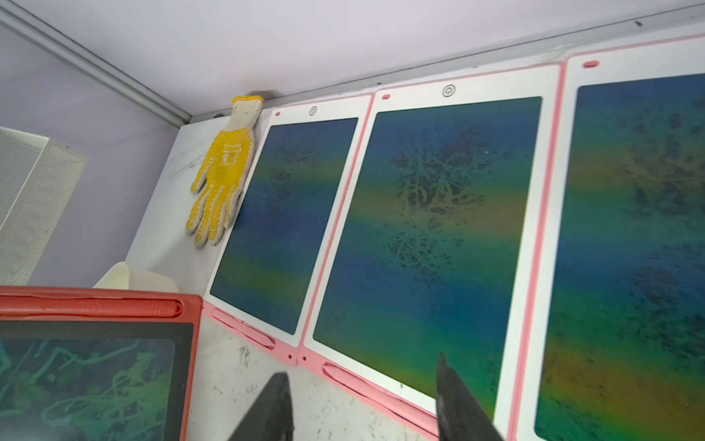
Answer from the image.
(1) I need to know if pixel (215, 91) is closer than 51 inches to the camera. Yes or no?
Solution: Yes
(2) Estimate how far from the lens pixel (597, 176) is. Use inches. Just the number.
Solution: 9.2
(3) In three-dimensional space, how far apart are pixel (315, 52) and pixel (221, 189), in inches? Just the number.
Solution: 9.3
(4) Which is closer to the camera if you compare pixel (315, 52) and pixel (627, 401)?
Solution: pixel (627, 401)
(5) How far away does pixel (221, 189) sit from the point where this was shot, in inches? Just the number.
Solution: 20.2
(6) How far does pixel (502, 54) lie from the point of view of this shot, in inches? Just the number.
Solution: 12.7
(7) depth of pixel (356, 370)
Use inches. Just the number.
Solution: 11.7
